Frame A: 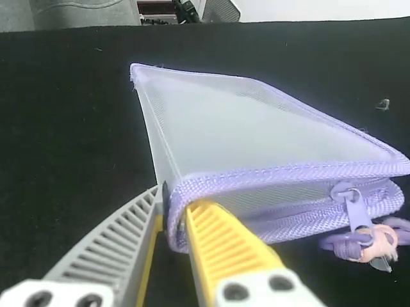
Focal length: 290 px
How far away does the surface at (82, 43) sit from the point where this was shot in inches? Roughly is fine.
13 in

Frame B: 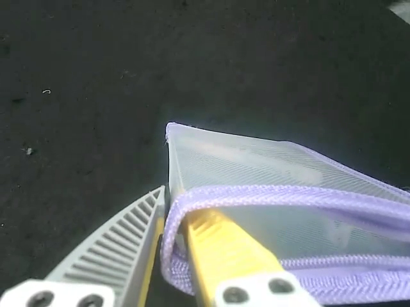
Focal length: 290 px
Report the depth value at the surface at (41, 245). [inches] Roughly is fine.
11 in

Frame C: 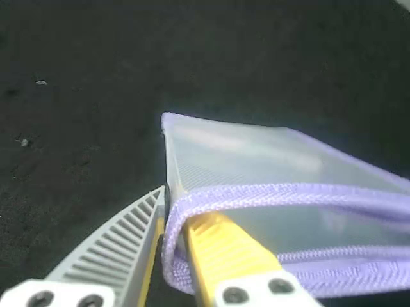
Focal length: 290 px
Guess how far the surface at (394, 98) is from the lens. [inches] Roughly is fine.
12 in

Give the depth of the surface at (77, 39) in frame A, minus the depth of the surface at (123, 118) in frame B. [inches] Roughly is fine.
2 in

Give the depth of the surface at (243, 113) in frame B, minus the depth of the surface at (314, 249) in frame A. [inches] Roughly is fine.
3 in

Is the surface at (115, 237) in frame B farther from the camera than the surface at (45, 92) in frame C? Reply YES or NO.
NO

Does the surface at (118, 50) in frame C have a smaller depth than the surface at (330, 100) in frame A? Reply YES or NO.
YES

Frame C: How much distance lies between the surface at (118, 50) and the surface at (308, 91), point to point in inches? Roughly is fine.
8 in

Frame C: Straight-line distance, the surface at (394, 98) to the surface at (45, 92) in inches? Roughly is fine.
14 in

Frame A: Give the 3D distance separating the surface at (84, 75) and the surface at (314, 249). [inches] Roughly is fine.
11 in

